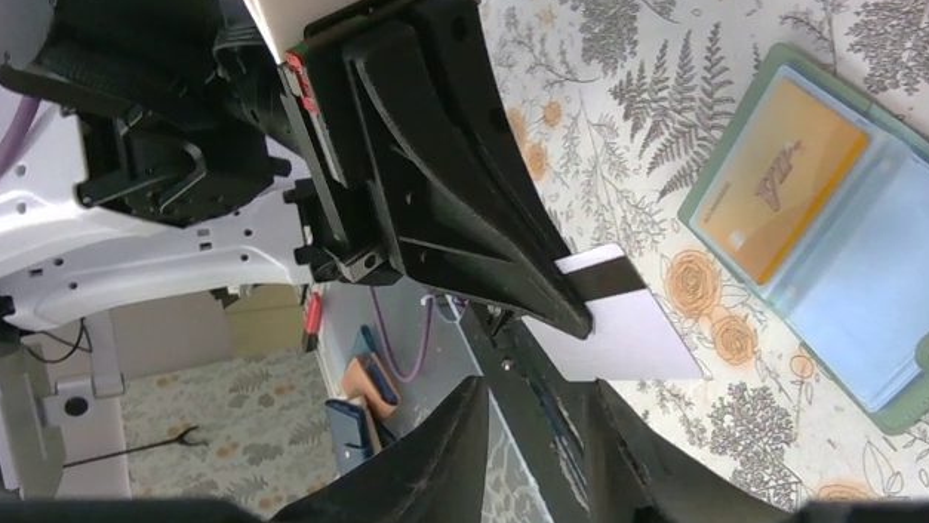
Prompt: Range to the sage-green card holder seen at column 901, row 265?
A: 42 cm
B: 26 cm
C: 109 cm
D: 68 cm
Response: B: 26 cm

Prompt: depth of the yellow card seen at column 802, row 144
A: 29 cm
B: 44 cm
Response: A: 29 cm

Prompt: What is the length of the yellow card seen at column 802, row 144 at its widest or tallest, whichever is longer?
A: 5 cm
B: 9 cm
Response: B: 9 cm

